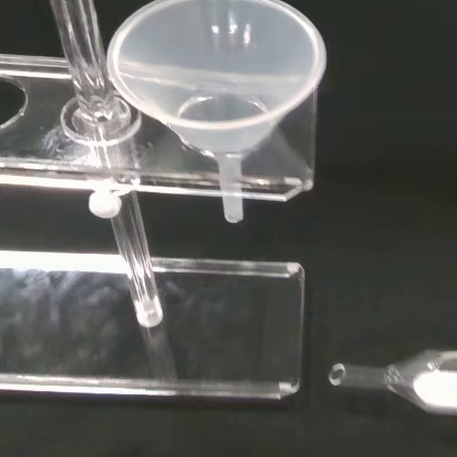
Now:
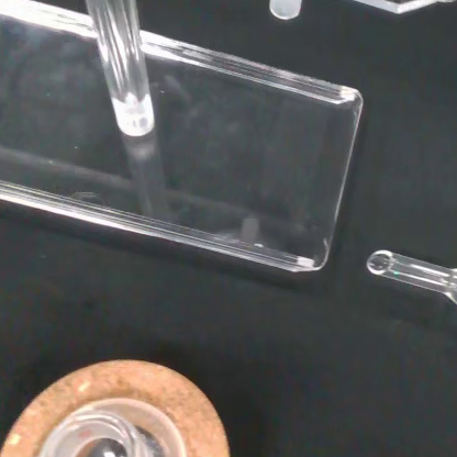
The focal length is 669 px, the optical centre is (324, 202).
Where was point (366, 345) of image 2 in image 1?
[340, 438]
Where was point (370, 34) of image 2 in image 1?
[302, 226]
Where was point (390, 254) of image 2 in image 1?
[343, 366]
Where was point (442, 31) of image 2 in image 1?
[351, 214]
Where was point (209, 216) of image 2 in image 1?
[211, 371]
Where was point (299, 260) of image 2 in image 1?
[280, 388]
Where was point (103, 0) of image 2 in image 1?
[126, 235]
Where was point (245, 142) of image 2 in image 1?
[228, 314]
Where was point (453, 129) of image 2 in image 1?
[372, 276]
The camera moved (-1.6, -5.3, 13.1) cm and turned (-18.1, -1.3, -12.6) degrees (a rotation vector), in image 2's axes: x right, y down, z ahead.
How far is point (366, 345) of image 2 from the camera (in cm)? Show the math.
In image 1: (340, 438)
Lens distortion: small
Without the rotation = (340, 438) rotated by (18.1, 1.3, 12.6) degrees = (327, 219)
Disparity in y = 219 - 345 = -126 px
Pixels from centre = 219 - 202 = 17 px
Depth = (focal length * move down - pixels from centre * move ahead) / disparity = (669 * (-5.3) - 17 * 13.1) / (-126) = (-3545.7 - 222.7) / (-126) = -3768.4 / (-126) = 29.9 cm
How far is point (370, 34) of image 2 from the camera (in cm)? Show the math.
In image 1: (302, 226)
Lens distortion: small
Without the rotation = (302, 226) rotated by (18.1, 1.3, 12.6) degrees = (336, 7)
Disparity in x = 336 - 370 = -34 px
Pixels from centre = 336 - 324 = 12 px
Depth = (focal length * move right - pixels from centre * move ahead) / disparity = (669 * (-1.6) - 12 * 13.1) / (-34) = (-1070.4 - 157.2) / (-34) = -1227.6 / (-34) = 36.1 cm
